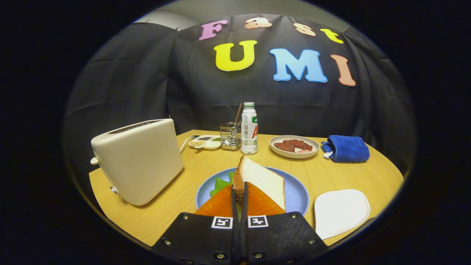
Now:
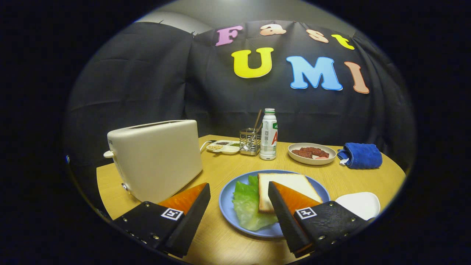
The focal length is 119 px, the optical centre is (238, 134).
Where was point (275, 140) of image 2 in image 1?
[255, 134]
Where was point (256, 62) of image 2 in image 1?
[238, 55]
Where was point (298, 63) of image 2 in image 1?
[282, 56]
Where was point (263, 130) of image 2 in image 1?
[242, 125]
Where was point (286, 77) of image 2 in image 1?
[269, 69]
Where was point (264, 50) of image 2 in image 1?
[247, 43]
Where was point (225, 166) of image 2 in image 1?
[206, 162]
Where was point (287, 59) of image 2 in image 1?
[271, 51]
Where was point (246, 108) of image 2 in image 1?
[228, 101]
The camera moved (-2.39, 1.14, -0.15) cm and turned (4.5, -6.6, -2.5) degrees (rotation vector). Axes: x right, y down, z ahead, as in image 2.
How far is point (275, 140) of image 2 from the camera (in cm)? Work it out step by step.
Match in image 1: (255, 134)
Lens distortion: small
With the camera's turn undone = (255, 134) rotated by (-4.5, 6.6, 2.5) degrees = (269, 145)
Disparity in x = 269 - 275 = -6 px, too small to triangulate
Depth by eye: about 40.5 cm
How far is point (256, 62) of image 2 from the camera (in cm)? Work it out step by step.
Match in image 1: (238, 55)
Lens distortion: too large to triangulate
Depth by eye: about 67.9 cm
